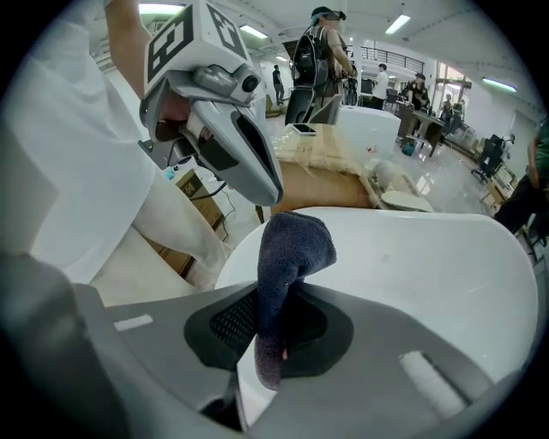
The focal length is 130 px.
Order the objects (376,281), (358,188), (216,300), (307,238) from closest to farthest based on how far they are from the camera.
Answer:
(216,300) < (307,238) < (358,188) < (376,281)

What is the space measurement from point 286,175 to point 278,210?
0.139 metres

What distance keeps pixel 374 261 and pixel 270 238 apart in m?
0.638

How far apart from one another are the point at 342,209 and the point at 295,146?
0.267 metres

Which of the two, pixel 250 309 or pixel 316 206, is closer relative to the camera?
pixel 250 309

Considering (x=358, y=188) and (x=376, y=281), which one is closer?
(x=358, y=188)

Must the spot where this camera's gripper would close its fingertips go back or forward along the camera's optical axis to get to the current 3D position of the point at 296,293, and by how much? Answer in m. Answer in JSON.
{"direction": "back", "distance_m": 0.026}

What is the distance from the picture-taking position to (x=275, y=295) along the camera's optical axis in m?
0.082

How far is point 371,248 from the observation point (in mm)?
464

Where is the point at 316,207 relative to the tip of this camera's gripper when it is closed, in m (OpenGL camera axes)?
(0.153, 0.087, -0.315)

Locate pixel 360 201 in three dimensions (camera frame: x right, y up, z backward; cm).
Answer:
(29.8, 5.2, -39.4)

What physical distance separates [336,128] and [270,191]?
2.238 feet

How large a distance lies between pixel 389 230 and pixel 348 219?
0.544 feet

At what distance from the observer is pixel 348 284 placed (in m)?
0.575

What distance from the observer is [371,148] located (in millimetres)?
539

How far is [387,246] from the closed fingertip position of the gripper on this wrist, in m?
0.566

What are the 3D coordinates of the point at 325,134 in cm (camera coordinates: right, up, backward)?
(22.3, 35.7, -48.0)

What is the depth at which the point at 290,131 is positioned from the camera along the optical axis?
0.506 meters

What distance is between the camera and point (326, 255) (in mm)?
95

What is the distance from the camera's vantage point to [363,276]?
55.0cm

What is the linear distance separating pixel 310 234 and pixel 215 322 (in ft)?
0.266

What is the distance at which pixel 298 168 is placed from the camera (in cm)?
36.9

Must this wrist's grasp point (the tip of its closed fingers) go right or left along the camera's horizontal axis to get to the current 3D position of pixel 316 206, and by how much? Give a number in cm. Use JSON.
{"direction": "right", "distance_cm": 15.5}

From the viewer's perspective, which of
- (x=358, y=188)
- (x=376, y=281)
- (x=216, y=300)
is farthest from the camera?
(x=376, y=281)

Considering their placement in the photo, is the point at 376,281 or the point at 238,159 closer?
the point at 238,159

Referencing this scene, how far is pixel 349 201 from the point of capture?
0.402 m

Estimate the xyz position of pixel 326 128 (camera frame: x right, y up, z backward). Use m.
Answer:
(0.260, 0.439, -0.539)
